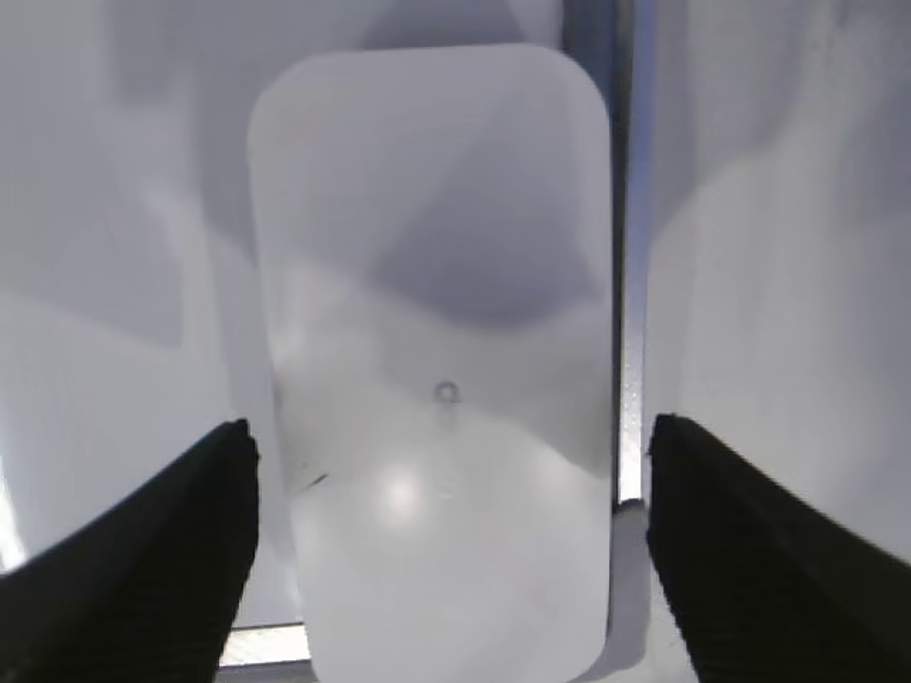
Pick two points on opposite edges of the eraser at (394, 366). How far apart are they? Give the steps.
Actual size ≈ 6.2 cm
Edges: (274, 369), (610, 361)
Size in pixels = sqrt((610 - 274)^2 + (369 - 361)^2) = 336 px
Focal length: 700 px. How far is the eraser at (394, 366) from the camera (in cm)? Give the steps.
Distance from the camera = focal length * actual size / size in pixels = 700 * 6.2 / 336 = 12.9 cm
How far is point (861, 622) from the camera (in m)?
0.07
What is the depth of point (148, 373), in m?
0.17
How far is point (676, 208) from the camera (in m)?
0.16
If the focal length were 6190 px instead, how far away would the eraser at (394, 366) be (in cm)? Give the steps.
Distance from the camera = focal length * actual size / size in pixels = 6190 * 6.2 / 336 = 114.2 cm
